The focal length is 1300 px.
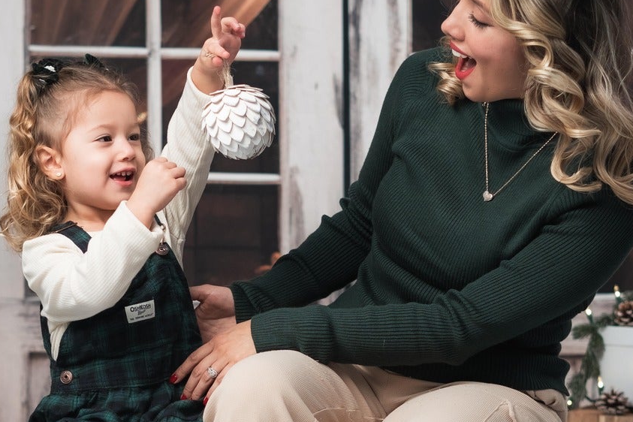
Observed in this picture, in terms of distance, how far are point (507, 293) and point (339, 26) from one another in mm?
1467

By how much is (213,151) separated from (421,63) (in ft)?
1.33

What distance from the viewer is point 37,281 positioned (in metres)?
1.93

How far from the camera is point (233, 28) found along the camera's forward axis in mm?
2045

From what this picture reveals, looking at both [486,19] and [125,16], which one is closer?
[486,19]

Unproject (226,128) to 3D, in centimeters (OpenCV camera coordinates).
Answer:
(-13, -12, 192)

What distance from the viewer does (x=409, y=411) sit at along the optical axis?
1841mm

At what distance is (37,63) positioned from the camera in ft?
6.90

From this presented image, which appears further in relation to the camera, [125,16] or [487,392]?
[125,16]

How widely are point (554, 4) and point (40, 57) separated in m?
1.53

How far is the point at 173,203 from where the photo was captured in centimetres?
214

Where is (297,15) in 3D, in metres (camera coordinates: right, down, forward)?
(-0.05, -0.47, 3.18)

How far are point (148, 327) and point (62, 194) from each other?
0.27m

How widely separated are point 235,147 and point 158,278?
0.82 ft

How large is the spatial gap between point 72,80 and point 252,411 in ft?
2.12

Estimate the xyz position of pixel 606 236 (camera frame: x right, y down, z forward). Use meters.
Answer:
(0.42, 0.04, 1.89)

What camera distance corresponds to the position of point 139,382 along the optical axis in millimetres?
1964

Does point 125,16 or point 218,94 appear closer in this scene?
point 218,94

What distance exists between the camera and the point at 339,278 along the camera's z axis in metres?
2.26

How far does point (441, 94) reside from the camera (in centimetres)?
214

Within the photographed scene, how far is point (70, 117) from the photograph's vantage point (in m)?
2.02
